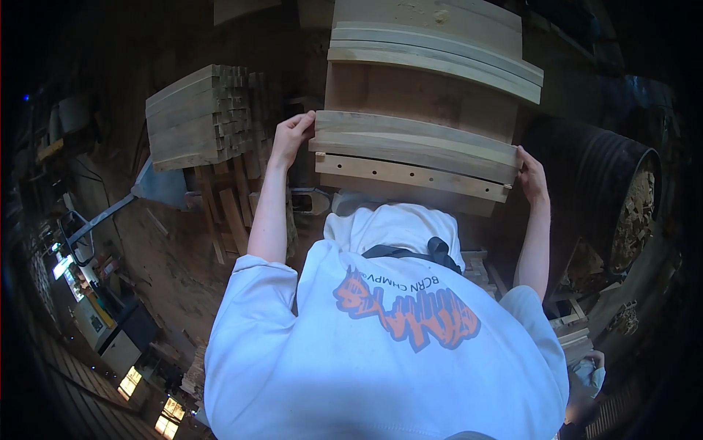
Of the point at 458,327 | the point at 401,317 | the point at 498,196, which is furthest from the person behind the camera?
the point at 498,196

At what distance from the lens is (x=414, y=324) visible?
231 mm

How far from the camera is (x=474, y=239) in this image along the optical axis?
147.2 centimetres

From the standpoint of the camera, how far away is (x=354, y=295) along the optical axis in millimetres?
234

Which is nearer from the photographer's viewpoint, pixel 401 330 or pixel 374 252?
pixel 401 330

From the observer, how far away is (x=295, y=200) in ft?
4.613

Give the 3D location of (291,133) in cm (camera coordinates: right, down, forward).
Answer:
(-12.0, -17.4, 40.8)

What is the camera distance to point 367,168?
0.472 m

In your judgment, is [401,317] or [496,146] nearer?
[401,317]

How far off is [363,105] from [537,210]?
1.458 ft

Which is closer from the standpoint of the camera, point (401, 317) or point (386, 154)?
point (401, 317)

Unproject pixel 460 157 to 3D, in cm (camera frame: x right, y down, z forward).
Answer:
(22.6, -13.5, 42.1)

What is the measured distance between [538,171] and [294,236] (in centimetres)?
122.5

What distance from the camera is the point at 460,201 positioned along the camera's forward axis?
0.509 meters

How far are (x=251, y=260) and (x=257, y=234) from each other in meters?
0.058

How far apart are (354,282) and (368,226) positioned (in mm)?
240

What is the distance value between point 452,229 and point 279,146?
404 millimetres

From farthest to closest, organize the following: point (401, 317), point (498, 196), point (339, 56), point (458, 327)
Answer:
point (498, 196)
point (339, 56)
point (401, 317)
point (458, 327)

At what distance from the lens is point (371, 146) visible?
1.460ft

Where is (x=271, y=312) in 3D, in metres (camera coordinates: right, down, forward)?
(-0.106, 0.118, 0.262)

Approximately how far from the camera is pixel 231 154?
730mm

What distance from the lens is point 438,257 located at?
15.74 inches

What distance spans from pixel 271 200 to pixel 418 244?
293 millimetres
